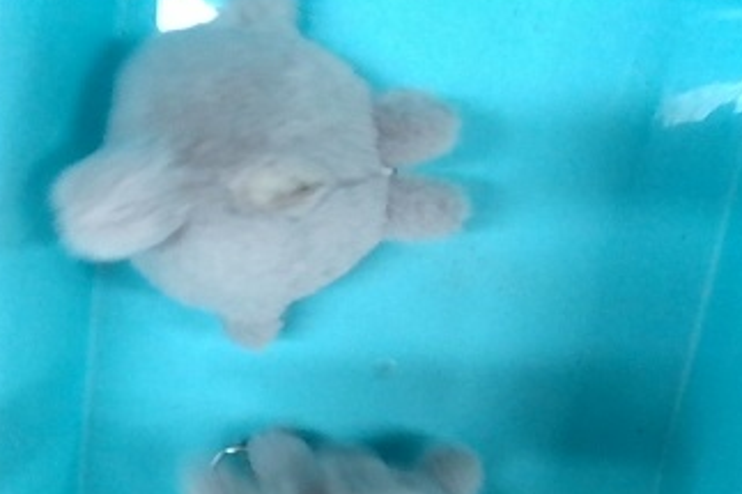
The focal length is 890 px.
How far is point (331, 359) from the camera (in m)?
0.33
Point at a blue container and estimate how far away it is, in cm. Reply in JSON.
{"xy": [724, 67], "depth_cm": 29.9}
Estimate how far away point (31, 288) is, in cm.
26.2
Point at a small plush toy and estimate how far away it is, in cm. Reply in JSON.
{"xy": [244, 182], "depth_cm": 26.5}
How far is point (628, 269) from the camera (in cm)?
31.7
